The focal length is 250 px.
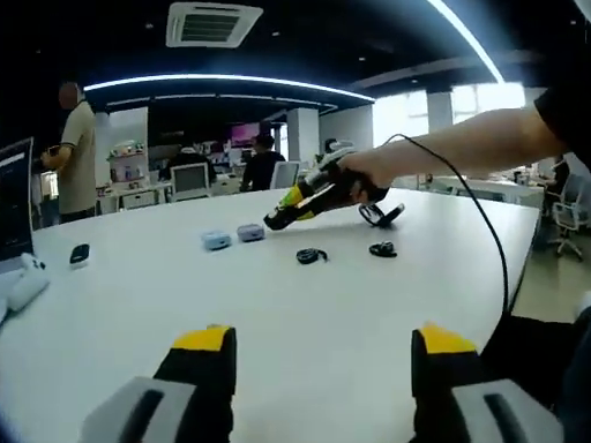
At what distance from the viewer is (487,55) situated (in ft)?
6.496

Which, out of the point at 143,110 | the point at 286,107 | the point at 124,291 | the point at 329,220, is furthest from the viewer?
the point at 286,107

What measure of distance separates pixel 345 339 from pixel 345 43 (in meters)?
3.901

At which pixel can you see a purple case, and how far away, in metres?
[251, 232], 0.441 metres

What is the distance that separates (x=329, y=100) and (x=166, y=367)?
6.618 metres

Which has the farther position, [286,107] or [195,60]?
[286,107]

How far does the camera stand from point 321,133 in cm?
698.3

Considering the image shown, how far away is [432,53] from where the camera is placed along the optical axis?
2.807 meters

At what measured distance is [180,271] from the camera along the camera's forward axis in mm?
317

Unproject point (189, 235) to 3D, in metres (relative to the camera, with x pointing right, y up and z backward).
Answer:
(-0.228, -0.032, -0.490)

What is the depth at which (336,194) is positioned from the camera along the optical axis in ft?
1.458

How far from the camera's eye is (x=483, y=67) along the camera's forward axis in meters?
2.760

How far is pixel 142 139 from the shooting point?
3.232m

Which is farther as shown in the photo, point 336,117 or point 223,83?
point 336,117

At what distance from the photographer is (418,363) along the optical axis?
7.8 cm

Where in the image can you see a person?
(73, 160)

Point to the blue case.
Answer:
(216, 240)

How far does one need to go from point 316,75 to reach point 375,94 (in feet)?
6.043

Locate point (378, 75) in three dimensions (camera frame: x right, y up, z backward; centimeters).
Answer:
(160.6, 297.9, -409.4)

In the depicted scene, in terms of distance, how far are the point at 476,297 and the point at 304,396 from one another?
20.1cm
